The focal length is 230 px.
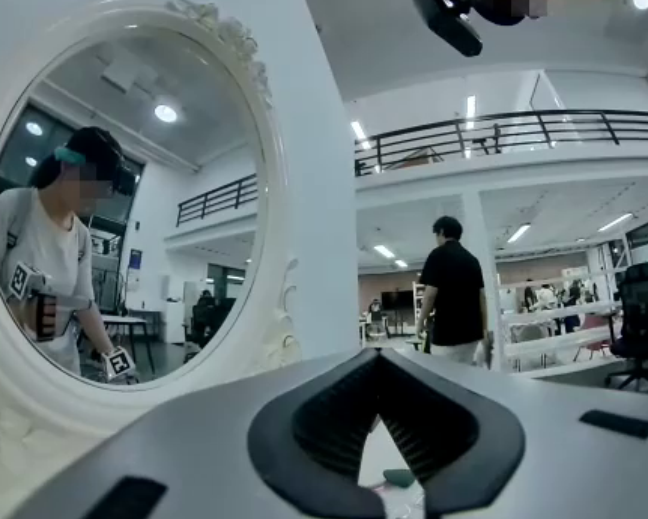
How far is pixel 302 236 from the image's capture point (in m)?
0.582

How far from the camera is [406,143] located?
3051 millimetres

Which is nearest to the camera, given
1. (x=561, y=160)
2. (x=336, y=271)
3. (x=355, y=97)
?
(x=336, y=271)

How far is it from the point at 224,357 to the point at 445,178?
3.037m

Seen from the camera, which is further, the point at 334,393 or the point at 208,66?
the point at 208,66

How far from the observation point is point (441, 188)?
2559 millimetres

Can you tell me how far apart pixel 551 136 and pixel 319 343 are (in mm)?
4042

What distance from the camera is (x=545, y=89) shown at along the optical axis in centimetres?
207.0

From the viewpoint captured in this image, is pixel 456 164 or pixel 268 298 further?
pixel 456 164

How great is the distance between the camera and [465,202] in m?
2.407

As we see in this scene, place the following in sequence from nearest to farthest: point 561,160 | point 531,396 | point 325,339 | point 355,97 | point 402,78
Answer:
point 531,396 < point 325,339 < point 561,160 < point 402,78 < point 355,97

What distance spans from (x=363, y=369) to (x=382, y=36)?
4.448m

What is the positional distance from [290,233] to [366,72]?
4317 mm

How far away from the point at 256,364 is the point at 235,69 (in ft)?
1.905

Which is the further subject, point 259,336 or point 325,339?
point 325,339

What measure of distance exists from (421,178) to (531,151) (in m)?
1.608

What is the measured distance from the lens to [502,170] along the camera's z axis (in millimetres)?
2204

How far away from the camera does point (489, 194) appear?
2.436 meters

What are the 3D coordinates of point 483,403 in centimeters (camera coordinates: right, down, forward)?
(4.5, 4.6, 5.2)

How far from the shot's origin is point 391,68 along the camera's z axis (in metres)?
3.037

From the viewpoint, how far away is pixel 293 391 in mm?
75

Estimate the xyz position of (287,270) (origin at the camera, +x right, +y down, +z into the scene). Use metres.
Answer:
(-0.079, 0.023, 0.503)

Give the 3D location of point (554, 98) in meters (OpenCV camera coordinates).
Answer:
(3.668, -2.640, 1.943)
